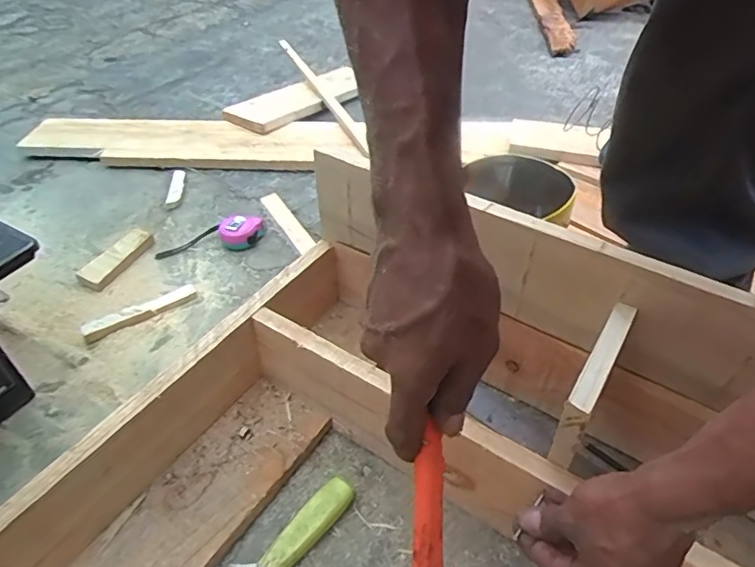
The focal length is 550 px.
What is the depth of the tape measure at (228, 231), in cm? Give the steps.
Edges: (156, 253), (256, 243)
True span ~ 15.3 cm
Span in the image = sqrt((256 - 156)**2 + (253 - 243)**2) = 100 px
Distance from the camera = focal length * true span / span in the image = 550 * 15.3 / 100 = 84.2 cm
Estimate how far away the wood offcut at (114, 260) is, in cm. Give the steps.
Edges: (83, 285), (150, 233)
True span ~ 12.3 cm
Span in the image = sqrt((150 - 83)**2 + (285 - 233)**2) = 85 px
Distance from the camera = focal length * true span / span in the image = 550 * 12.3 / 85 = 79.6 cm
